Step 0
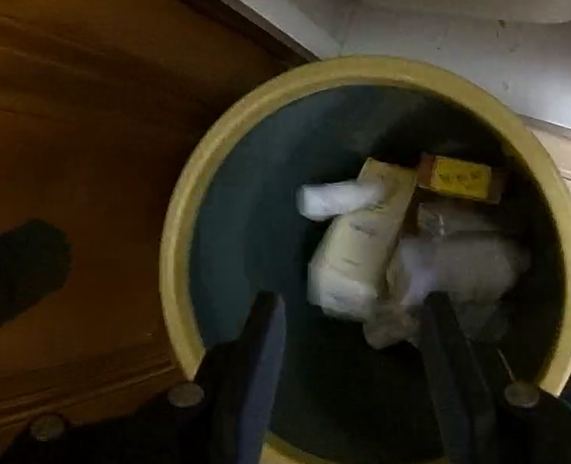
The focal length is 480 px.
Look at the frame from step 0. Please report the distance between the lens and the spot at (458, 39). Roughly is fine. 31 cm.
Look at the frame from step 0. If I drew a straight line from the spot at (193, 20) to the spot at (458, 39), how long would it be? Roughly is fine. 19 cm.
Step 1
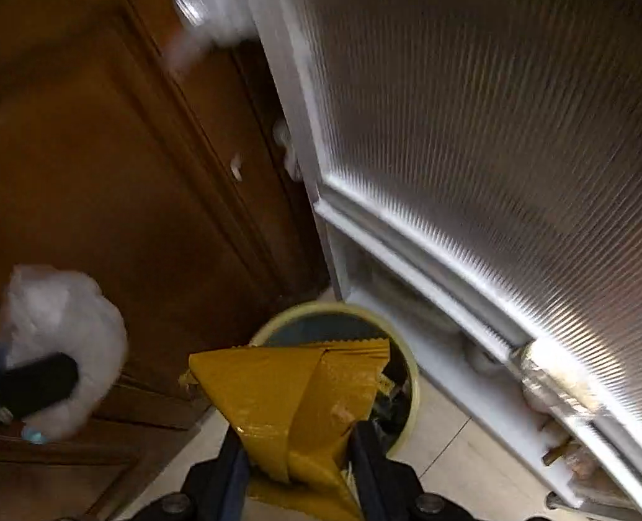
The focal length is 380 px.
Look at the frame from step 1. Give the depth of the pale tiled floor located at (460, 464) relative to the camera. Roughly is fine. 55 cm.
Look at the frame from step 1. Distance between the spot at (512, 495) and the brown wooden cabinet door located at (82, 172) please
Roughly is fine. 74 cm.
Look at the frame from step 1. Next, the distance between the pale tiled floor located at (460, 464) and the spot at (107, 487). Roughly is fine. 59 cm.
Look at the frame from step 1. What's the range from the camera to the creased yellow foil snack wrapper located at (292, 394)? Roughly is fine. 11 cm.
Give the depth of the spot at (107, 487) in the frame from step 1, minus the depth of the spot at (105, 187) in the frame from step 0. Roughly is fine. 17 cm.
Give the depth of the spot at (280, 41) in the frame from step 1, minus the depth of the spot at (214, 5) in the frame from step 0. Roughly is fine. -8 cm.
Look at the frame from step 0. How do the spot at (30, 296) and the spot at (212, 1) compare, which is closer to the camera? The spot at (30, 296).
